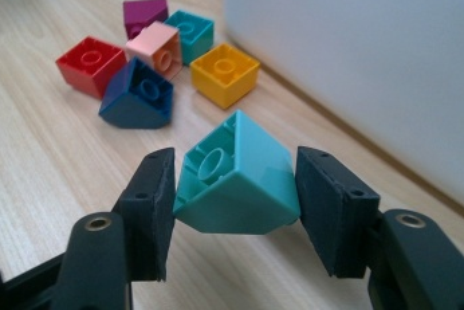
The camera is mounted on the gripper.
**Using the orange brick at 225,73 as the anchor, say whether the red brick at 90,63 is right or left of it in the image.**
Left.

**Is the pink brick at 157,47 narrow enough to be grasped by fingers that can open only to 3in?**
Yes.

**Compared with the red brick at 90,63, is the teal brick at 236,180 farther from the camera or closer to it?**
Closer.

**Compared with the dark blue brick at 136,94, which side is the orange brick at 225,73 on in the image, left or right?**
Right.

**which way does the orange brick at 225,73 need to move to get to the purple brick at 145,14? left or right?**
Left.

